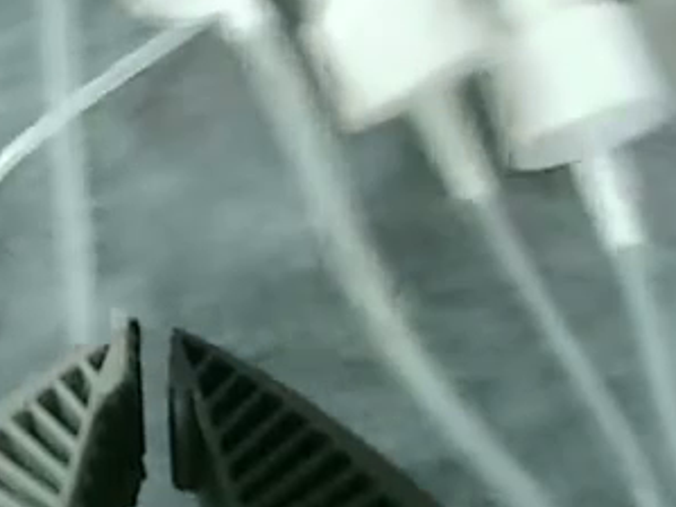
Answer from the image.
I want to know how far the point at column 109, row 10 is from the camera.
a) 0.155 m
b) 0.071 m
a)
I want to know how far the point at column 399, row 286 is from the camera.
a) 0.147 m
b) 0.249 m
a)
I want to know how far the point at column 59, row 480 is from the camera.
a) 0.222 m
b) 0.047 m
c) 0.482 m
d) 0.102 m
d)
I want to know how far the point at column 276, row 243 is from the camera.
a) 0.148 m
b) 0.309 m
a)
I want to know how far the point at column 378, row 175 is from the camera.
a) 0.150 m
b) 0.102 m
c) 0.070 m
a)
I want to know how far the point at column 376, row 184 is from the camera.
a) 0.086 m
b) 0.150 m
b)
